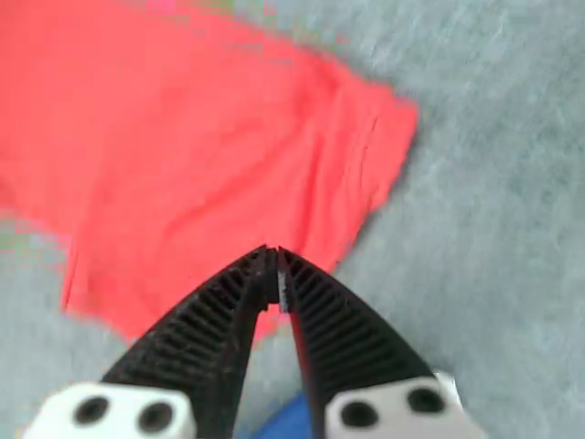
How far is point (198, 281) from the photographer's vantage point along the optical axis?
252 mm

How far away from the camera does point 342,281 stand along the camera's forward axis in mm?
256

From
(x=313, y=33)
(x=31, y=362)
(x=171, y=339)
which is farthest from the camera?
(x=31, y=362)

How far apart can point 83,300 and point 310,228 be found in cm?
14.5

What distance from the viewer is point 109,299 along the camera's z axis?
10.01 inches

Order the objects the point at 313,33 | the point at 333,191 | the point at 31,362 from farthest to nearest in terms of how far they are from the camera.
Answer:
the point at 31,362 → the point at 333,191 → the point at 313,33

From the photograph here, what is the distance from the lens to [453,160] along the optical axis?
236 mm

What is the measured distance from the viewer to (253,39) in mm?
212

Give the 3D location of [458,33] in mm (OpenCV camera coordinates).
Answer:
(88, -93, 216)

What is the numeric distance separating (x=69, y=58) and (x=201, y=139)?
0.249ft

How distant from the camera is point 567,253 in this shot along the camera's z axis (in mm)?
257

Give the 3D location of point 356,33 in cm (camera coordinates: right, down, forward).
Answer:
(3.5, -9.2, 21.3)

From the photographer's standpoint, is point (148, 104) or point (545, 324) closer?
point (148, 104)

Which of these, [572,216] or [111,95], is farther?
[572,216]

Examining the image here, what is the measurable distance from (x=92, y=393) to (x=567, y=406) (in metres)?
0.338

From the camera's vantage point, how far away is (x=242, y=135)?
22.6cm

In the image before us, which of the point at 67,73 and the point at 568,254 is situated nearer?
the point at 67,73

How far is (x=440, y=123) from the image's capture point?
229 mm

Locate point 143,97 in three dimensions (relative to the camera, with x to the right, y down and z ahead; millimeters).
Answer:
(-75, -61, 219)

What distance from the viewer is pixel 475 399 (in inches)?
11.41

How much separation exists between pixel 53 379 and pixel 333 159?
0.228 meters

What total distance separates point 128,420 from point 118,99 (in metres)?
0.186

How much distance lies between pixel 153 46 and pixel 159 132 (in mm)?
43
